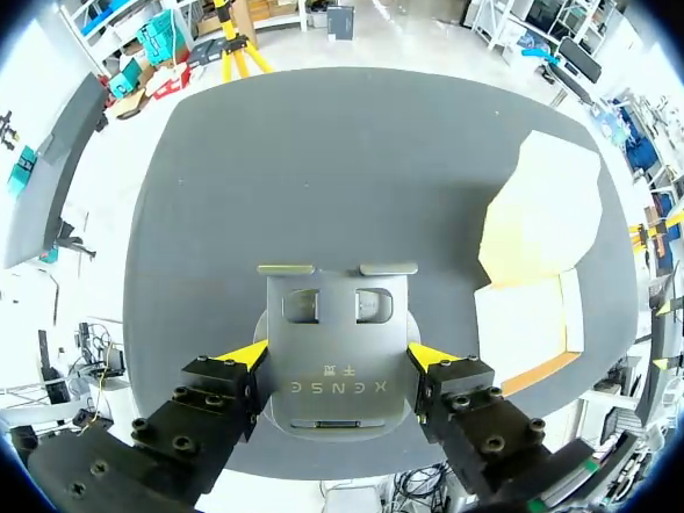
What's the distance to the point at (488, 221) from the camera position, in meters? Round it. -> 0.20 m
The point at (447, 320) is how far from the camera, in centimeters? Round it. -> 28 cm
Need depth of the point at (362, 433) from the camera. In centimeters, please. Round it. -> 9 cm
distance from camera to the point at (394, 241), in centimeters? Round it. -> 30 cm
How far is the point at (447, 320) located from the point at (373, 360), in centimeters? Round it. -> 22 cm
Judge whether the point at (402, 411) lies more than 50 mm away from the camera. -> yes
